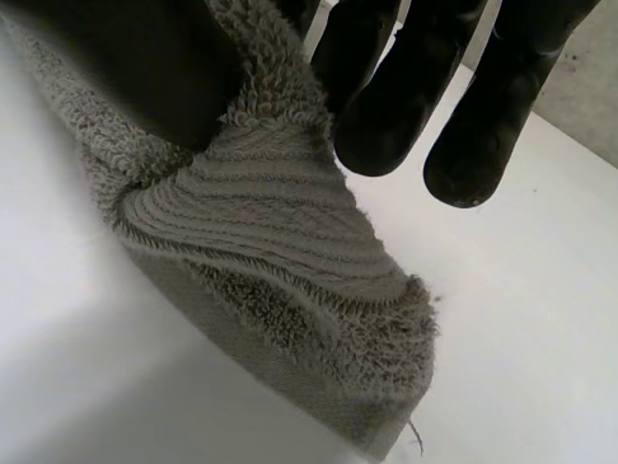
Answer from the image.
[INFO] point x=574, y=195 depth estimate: 52 cm
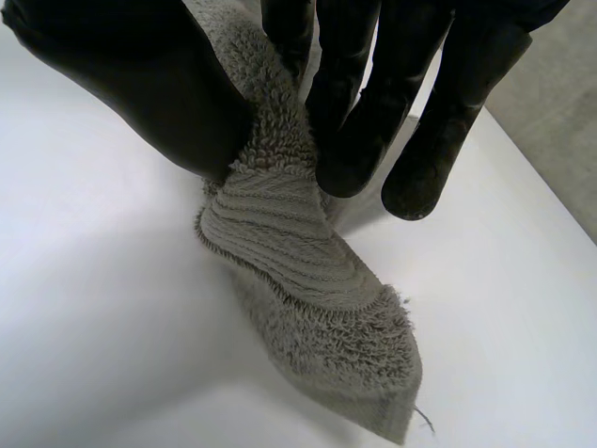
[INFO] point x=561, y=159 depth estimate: 58 cm
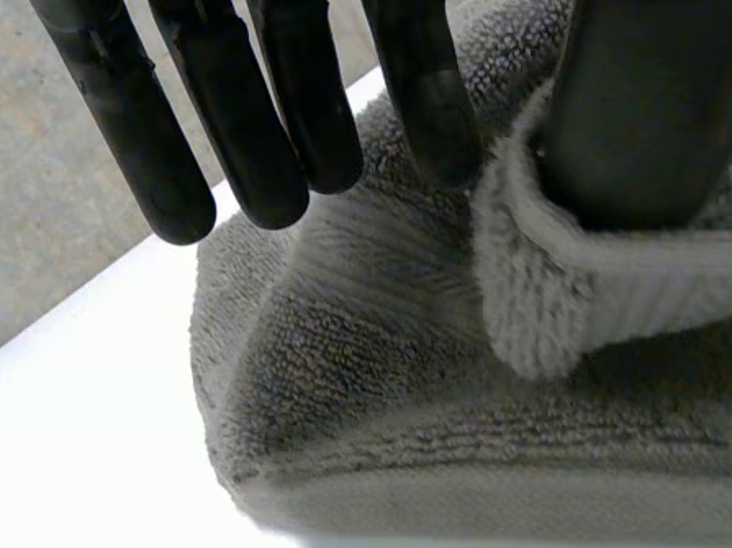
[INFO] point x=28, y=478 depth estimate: 37 cm
